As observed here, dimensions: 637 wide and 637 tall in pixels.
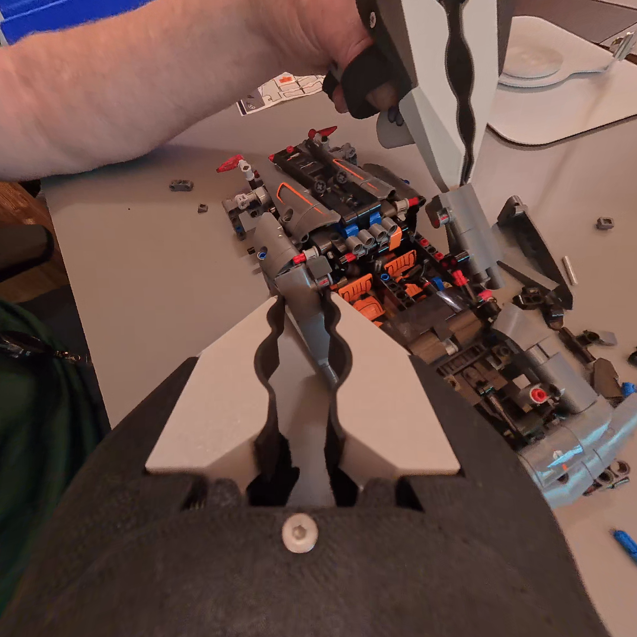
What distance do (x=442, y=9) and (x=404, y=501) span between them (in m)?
0.22

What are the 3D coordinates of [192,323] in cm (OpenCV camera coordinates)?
(-9.6, 0.4, 22.2)

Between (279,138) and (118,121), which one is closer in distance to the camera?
(118,121)

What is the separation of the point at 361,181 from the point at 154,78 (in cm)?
20.7

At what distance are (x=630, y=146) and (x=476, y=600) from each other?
1.254 feet

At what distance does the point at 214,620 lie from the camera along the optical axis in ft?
0.13

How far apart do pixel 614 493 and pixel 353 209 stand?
19.7cm

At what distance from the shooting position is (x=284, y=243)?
0.550ft

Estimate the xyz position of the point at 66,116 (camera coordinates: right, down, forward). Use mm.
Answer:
(-229, -183, 263)

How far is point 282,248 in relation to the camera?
6.52 inches

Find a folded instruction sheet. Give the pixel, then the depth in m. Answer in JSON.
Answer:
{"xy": [282, 90], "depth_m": 0.375}

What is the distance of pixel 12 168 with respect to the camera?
28.4 centimetres

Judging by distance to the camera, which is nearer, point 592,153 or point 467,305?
point 467,305

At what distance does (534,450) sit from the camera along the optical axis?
13.0cm

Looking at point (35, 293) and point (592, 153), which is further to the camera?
point (35, 293)

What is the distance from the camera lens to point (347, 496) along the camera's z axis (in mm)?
160

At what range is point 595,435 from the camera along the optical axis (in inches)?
5.31

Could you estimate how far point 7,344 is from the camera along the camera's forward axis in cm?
18.9
